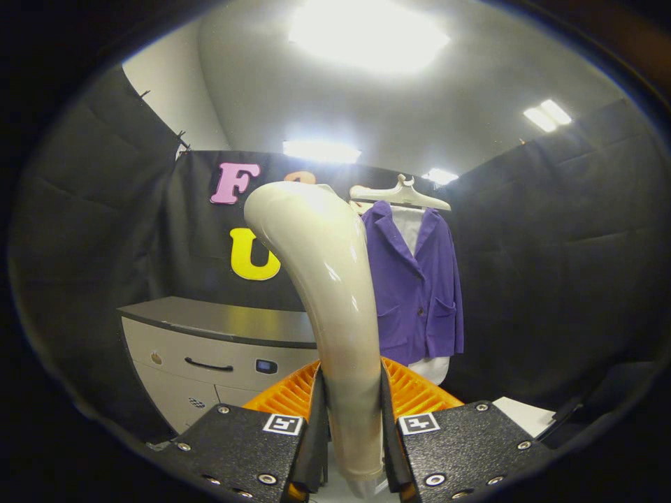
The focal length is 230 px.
Need the closer of the point at column 326, row 300 and the point at column 543, row 219 to the camera. Reply in plain English.

Of the point at column 326, row 300 and the point at column 543, row 219, the lower depth value goes to the point at column 326, row 300.

how far apart the grey cabinet counter seen at column 226, row 321 and the curved cream plastic steamer handle seen at column 325, row 279
Reply in plain English.

Measured in 3D, the distance from the grey cabinet counter seen at column 226, row 321 to the curved cream plastic steamer handle seen at column 325, row 279 is 0.512 m.

From this vantage point, how far off is the curved cream plastic steamer handle seen at column 325, row 279? Reply in plain English.

Looking through the camera, the curved cream plastic steamer handle seen at column 325, row 279 is about 0.106 m away.

Give me the range from the camera to the point at column 214, row 237. Reply in plain English.

The depth at the point at column 214, row 237 is 1.092 m.

Can you tell how far the grey cabinet counter seen at column 226, row 321 is from the camera? Reply in plain English.

Looking through the camera, the grey cabinet counter seen at column 226, row 321 is about 0.501 m away.

